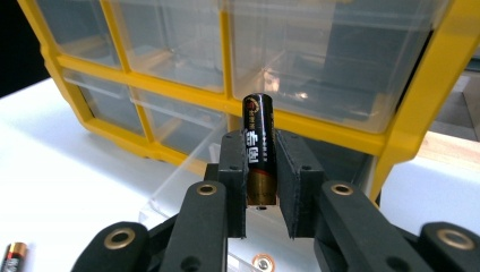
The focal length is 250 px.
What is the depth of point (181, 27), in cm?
19.0
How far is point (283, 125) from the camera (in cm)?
18.8
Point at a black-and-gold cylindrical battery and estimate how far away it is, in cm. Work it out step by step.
Location: (258, 129)
Endpoints: (257, 94), (263, 204)
Apparent size = sqrt((263 - 257)^2 + (204 - 94)^2) = 110 px
Real size: about 4.0 cm
Depth = focal length * real size / apparent size = 250 * 4.0 / 110 = 9.1 cm
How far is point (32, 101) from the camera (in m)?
0.45
